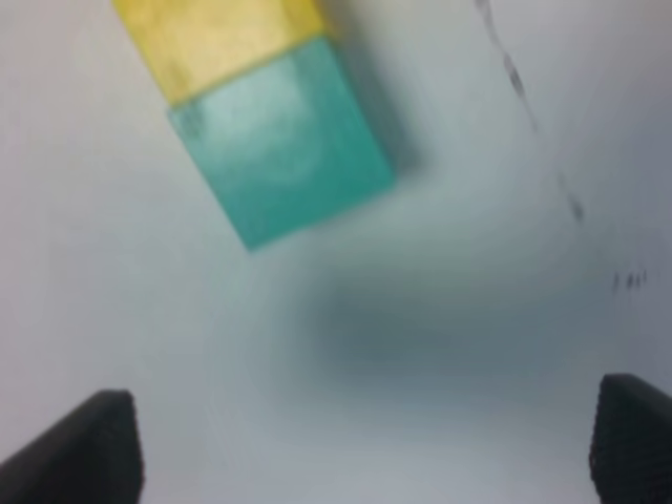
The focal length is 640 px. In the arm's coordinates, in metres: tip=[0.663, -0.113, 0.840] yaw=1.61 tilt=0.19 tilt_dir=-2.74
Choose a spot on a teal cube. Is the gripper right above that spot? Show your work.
Teal cube: at (280, 142)
Spot straight below the gripper: (355, 298)
Offset right in the picture ≈ -0.016 m
Offset up in the picture ≈ 0.049 m
Picture right, in the arm's axes = (cos(yaw), sin(yaw)) = (cos(1.61), sin(1.61)) = (-0.039, 0.999)
Picture up, in the arm's axes = (-sin(yaw), cos(yaw)) = (-0.999, -0.039)
Move = offset right * picture right + offset up * picture up = -0.016 * (-0.039, 0.999) + 0.049 * (-0.999, -0.039) = (-0.048, -0.018) m
New position = tip + move = (0.663, -0.113) + (-0.048, -0.018) = (0.615, -0.131) m
Length of the move = sqrt((-0.048)^2 + (-0.018)^2) = 0.051 m
Lined up (within 0.02 m)? 0.051 >= 0.02, so no
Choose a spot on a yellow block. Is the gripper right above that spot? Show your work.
Yellow block: at (196, 44)
Spot straight below the gripper: (355, 298)
Offset right in the picture ≈ -0.034 m
Offset up in the picture ≈ 0.068 m
Picture right, in the arm's axes = (cos(yaw), sin(yaw)) = (cos(1.61), sin(1.61)) = (-0.039, 0.999)
Picture up, in the arm's axes = (-sin(yaw), cos(yaw)) = (-0.999, -0.039)
Move = offset right * picture right + offset up * picture up = -0.034 * (-0.039, 0.999) + 0.068 * (-0.999, -0.039) = (-0.067, -0.037) m
New position = tip + move = (0.663, -0.113) + (-0.067, -0.037) = (0.596, -0.150) m
Length of the move = sqrt((-0.067)^2 + (-0.037)^2) = 0.077 m
Lined up (within 0.02 m)? 0.077 >= 0.02, so no
